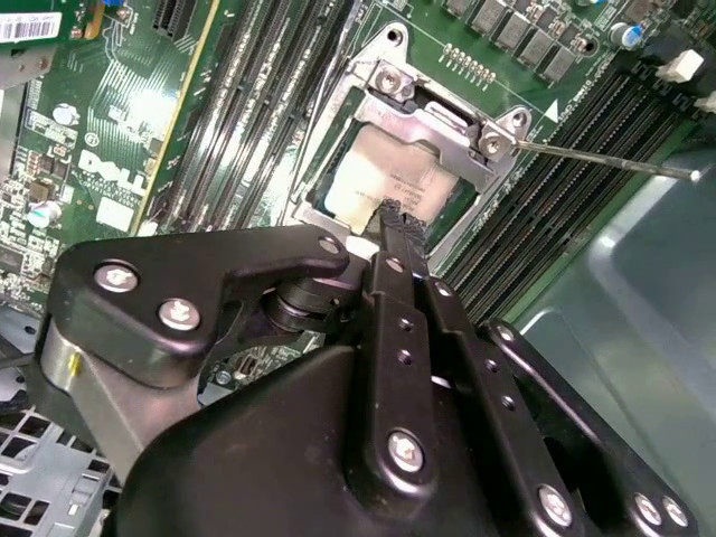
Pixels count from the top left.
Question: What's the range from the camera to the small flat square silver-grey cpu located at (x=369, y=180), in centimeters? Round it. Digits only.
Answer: 17

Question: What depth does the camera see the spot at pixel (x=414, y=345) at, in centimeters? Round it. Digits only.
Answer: 9

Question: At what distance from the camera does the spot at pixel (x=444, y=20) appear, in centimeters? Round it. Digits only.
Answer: 15

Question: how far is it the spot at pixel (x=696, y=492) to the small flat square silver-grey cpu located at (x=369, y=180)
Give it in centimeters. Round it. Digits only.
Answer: 14

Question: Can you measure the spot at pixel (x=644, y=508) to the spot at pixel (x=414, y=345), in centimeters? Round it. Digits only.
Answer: 5

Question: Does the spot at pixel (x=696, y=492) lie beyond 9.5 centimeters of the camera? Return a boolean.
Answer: True

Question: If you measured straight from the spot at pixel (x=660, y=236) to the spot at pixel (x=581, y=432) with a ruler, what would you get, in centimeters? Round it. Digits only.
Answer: 11

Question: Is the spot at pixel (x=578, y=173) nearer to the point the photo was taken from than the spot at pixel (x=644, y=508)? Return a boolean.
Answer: False

